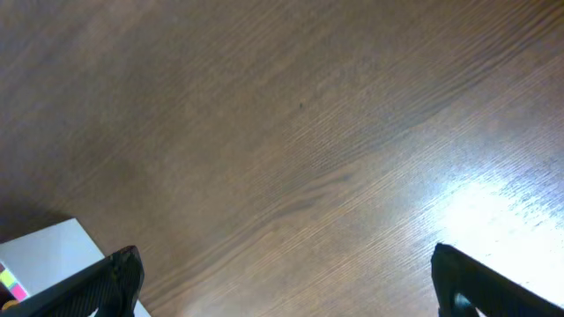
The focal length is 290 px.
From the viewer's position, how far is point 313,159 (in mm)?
309

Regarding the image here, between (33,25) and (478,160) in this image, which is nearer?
(478,160)

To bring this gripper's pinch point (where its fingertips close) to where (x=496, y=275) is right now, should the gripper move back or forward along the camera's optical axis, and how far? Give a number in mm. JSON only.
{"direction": "back", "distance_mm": 23}

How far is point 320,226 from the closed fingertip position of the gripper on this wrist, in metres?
0.227

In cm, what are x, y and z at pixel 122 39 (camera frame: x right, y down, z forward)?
(-17.6, -13.2, 31.7)

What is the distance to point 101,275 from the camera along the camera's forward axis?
7.5 cm

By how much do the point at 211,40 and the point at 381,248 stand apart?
0.956 feet

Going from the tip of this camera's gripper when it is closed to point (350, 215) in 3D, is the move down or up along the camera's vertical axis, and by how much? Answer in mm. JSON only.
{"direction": "down", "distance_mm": 28}

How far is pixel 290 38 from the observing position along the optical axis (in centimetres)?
30.1

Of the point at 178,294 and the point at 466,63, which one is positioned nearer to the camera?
the point at 466,63

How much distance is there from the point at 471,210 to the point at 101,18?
453mm

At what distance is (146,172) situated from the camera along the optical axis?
0.326m

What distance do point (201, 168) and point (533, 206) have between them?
353mm

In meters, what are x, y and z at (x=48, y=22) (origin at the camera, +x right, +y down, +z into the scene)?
(-0.264, -0.154, 0.324)

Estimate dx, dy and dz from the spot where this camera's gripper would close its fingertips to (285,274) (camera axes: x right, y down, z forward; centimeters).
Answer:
(0.7, 9.7, 22.7)

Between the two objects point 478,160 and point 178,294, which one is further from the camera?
point 178,294

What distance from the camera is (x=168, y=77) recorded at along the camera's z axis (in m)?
0.315

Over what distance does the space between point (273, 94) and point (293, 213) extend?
0.131 m

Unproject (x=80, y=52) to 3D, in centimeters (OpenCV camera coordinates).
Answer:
(-22.6, -12.0, 32.2)

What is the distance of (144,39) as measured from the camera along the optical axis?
0.315m

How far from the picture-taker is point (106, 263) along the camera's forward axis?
79mm

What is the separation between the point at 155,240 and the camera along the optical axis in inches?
13.07

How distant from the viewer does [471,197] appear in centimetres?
29.7

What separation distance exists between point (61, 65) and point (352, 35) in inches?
12.92

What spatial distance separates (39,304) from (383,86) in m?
0.303
